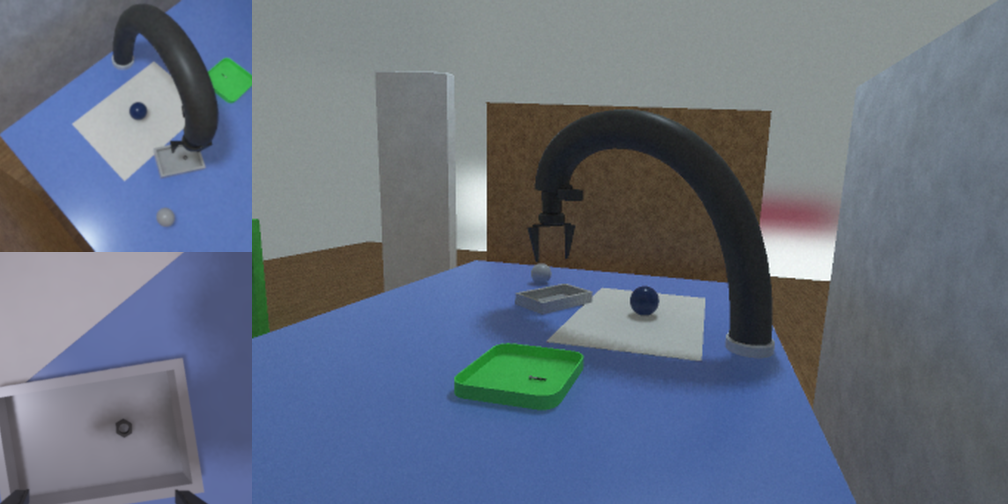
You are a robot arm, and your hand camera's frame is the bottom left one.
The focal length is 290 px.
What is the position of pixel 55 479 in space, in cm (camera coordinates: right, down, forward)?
(-6.0, 8.5, 24.2)

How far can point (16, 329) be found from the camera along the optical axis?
0.236 meters

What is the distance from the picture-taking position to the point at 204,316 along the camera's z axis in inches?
10.06

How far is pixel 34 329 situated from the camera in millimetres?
238

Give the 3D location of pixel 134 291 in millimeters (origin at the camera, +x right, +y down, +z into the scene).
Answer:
(6, -73, 246)

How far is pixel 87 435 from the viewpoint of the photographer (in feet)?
0.799

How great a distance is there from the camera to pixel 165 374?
0.816ft

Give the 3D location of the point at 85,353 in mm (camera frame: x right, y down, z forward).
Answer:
(-35, -21, 245)

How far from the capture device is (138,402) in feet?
0.811

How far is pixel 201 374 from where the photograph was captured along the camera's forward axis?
25.7 cm

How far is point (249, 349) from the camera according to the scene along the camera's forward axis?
261 mm

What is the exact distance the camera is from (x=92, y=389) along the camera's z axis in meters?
0.242
